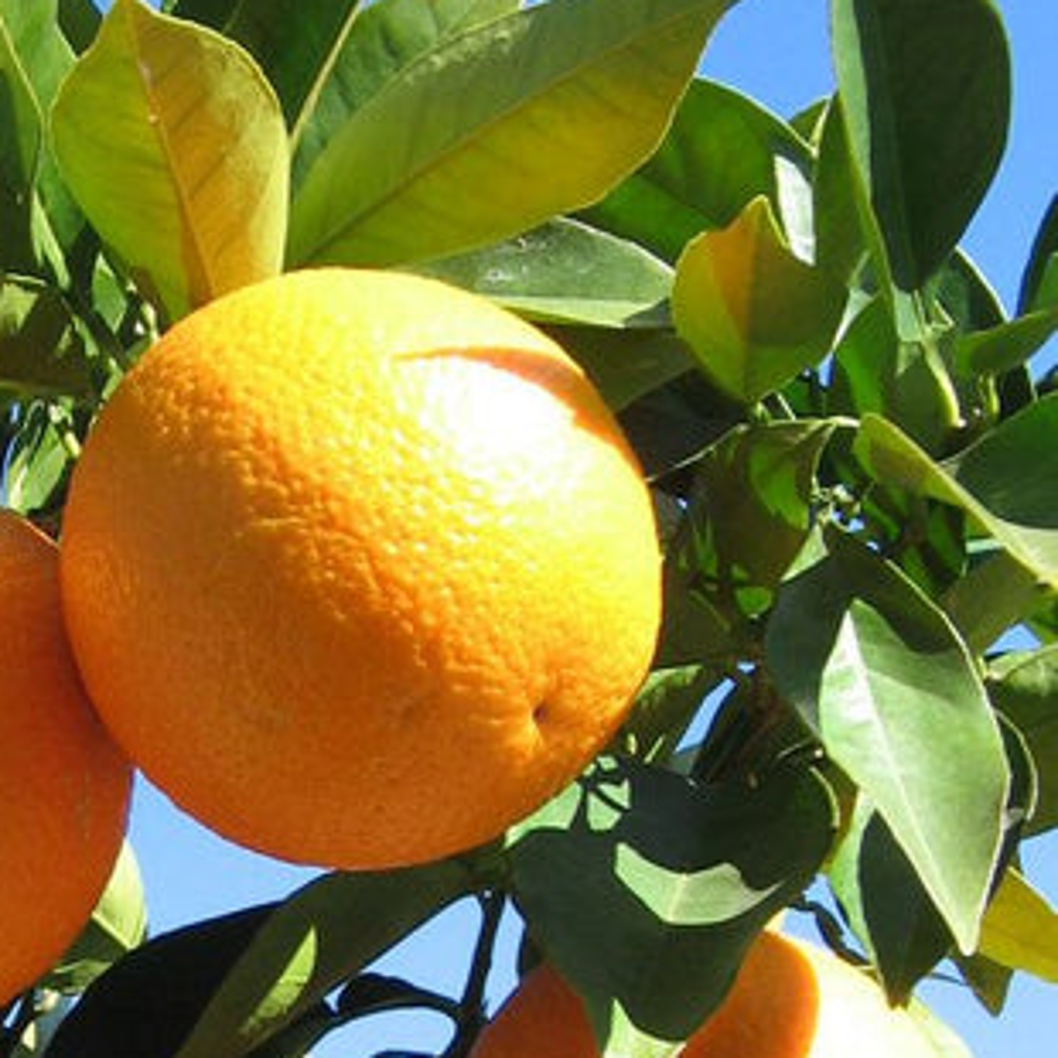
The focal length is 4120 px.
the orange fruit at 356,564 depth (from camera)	0.514 m
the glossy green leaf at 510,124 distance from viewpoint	0.560 m
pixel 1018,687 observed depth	0.601 m
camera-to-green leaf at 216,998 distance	0.575 m
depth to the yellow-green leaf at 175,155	0.553 m
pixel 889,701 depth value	0.530 m
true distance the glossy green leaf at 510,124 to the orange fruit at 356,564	0.081 m
